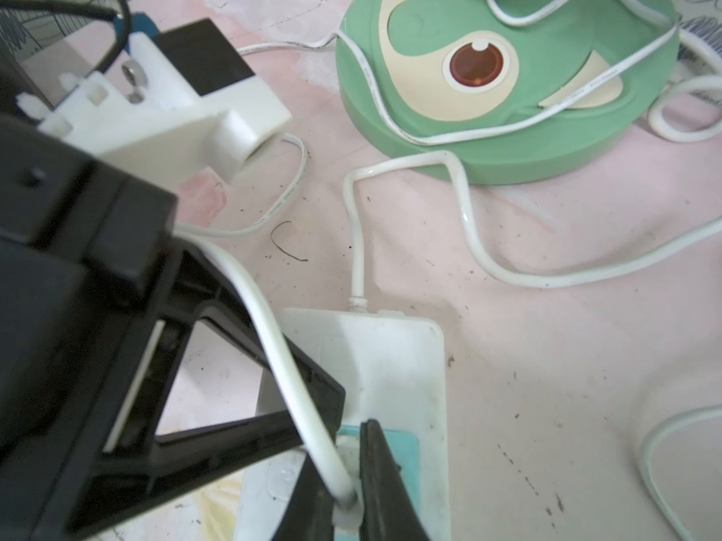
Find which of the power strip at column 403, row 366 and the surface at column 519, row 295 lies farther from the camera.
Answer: The surface at column 519, row 295
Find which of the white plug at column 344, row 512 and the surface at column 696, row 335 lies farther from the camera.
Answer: The surface at column 696, row 335
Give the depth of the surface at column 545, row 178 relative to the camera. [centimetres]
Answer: Approx. 19.0 cm
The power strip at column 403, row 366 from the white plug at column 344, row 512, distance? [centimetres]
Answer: Approx. 6.4 cm
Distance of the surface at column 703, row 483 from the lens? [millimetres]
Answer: Approx. 140 mm
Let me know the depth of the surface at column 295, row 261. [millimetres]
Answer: Approx. 180 mm
